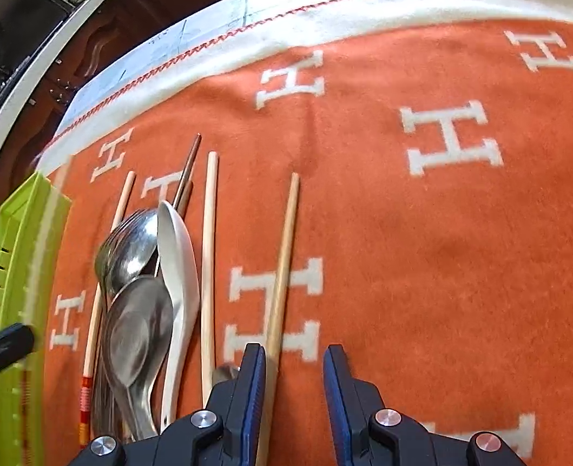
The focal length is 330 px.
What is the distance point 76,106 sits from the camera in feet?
1.359

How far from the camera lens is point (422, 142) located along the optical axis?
0.148 metres

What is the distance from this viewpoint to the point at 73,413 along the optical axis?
6.65 inches

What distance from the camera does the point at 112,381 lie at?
136 millimetres

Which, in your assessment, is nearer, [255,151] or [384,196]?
[384,196]

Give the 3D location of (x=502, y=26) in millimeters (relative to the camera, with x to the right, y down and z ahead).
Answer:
(146, -150, 160)

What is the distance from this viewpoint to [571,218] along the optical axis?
10.4cm

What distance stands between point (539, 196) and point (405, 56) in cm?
11.8

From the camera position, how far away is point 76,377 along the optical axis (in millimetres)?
179

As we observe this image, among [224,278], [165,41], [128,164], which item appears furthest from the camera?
[165,41]

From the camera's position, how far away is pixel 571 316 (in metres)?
0.090

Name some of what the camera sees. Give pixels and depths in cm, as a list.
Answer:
- bamboo chopstick (281, 271): 14.6 cm

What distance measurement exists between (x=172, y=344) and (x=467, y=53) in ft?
0.764

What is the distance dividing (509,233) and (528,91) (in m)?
0.093

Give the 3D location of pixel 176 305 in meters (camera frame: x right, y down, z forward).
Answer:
(-0.051, 0.033, 0.145)

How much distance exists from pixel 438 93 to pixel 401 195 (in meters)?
0.069

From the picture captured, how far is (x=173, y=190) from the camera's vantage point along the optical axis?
203 millimetres

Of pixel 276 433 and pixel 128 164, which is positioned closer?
pixel 276 433
